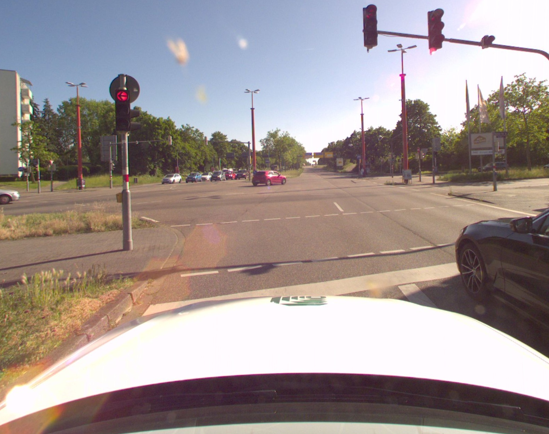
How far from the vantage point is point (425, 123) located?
59.4 metres

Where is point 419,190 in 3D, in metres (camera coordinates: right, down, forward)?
(9.10, -1.61, 20.68)

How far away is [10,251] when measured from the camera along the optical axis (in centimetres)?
761

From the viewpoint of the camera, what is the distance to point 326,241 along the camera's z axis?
735 cm

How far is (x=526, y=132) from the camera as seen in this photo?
34352 millimetres

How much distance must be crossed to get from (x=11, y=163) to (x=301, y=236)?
67662 mm

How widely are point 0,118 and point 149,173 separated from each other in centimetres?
2443

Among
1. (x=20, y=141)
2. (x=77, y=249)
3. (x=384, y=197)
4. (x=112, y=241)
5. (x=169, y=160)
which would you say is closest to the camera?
(x=77, y=249)

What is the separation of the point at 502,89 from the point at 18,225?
1500 inches

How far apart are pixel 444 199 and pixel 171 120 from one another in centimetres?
6062

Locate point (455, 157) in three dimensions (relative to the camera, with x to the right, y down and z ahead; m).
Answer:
(35.44, -11.38, 63.28)

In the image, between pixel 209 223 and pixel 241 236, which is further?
pixel 209 223

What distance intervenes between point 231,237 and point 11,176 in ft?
201

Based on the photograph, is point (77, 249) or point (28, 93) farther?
point (28, 93)

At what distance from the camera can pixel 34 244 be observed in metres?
8.22

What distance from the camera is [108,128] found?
77.3 metres

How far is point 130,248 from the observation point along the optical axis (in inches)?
283

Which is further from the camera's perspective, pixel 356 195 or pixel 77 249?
pixel 356 195

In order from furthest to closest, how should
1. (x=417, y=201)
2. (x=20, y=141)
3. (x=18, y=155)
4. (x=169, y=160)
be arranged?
(x=169, y=160), (x=18, y=155), (x=20, y=141), (x=417, y=201)

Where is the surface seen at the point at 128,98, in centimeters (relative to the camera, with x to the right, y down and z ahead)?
(-285, -231, 661)

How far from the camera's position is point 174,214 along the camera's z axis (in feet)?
41.9

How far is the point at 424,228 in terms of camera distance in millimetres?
8594

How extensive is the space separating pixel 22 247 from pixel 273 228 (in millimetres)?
5604
